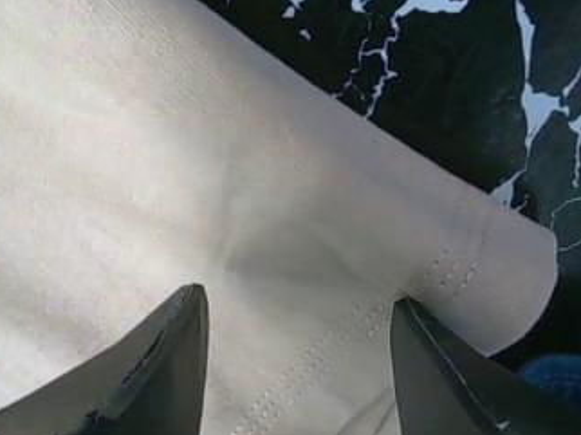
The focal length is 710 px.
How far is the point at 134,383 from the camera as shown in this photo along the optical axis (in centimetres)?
9.6

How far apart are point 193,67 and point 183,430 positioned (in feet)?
0.228

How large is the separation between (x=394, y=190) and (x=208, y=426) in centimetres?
8.1

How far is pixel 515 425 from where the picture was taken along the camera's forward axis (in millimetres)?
81

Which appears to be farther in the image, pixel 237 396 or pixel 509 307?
pixel 237 396

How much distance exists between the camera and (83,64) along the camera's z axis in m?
0.145

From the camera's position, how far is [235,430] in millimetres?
184

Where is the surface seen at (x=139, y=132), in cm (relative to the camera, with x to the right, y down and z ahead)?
(-3.2, -1.8, 15.2)

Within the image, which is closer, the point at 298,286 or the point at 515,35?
the point at 515,35

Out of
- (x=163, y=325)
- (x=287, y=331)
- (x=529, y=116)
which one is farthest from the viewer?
(x=287, y=331)

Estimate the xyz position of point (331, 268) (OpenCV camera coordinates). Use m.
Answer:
(0.009, 0.012, 0.163)

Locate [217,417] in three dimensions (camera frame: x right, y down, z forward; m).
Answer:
(-0.019, 0.052, 0.183)

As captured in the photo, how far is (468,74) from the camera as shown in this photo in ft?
0.478

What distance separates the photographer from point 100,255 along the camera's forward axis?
17.0cm

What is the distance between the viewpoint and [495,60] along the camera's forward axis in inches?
5.66

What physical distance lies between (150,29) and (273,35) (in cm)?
2.5

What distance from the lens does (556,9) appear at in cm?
13.8

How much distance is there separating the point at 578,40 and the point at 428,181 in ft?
0.135

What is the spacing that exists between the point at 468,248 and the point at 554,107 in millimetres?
35

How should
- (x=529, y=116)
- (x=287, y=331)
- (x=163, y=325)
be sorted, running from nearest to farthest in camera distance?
(x=163, y=325) < (x=529, y=116) < (x=287, y=331)

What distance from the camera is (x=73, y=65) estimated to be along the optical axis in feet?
0.480
